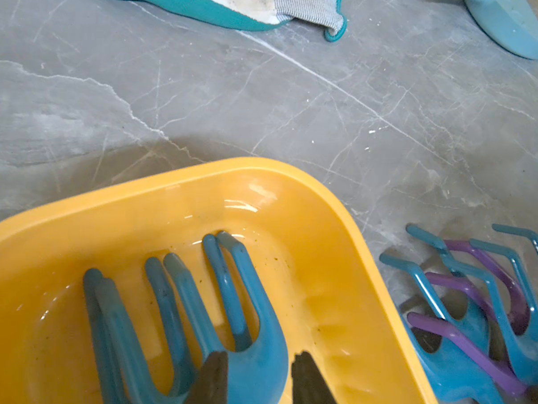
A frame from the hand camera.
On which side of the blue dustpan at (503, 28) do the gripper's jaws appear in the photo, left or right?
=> left
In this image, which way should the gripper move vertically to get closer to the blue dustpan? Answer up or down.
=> up
